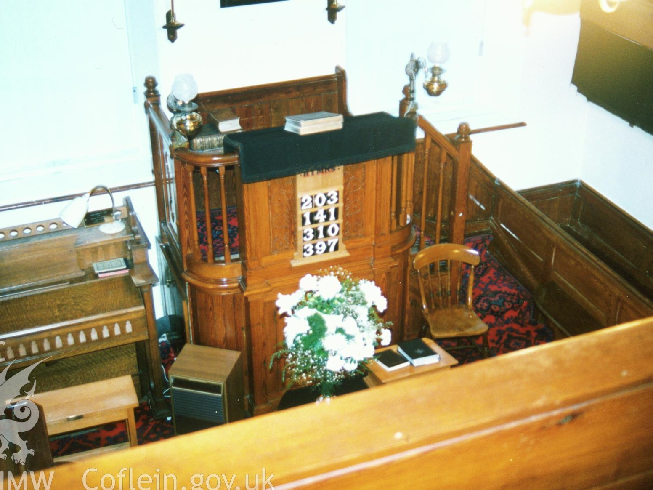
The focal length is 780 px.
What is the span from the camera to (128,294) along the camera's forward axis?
572 centimetres

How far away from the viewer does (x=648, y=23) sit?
6.69 metres

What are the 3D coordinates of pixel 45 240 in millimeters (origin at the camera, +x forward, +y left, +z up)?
(5712, 2049, 35)

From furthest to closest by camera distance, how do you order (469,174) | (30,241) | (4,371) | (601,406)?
(469,174) > (30,241) > (4,371) > (601,406)

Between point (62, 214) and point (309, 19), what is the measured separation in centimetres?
279

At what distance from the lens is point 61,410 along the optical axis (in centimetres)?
453

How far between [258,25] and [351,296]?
3.16 metres

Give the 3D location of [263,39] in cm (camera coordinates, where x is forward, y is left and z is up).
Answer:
(677, 55, 178)

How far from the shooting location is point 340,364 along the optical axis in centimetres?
450

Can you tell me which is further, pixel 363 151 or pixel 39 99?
pixel 39 99

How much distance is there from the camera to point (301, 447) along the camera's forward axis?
2.23ft

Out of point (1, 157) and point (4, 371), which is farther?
point (1, 157)

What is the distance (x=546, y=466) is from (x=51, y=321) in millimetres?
5134

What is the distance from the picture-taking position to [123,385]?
15.7 feet

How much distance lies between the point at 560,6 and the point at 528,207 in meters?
2.39

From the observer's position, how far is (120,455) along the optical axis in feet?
2.14

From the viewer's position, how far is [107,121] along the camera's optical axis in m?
6.51

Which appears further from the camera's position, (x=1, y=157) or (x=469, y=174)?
(x=469, y=174)

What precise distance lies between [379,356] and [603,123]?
4190mm

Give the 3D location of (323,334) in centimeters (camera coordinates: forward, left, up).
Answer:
(444, 2, -51)

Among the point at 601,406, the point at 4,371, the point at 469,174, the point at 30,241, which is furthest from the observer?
the point at 469,174

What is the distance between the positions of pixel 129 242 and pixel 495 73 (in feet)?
13.3

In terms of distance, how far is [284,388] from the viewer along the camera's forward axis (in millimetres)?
5831
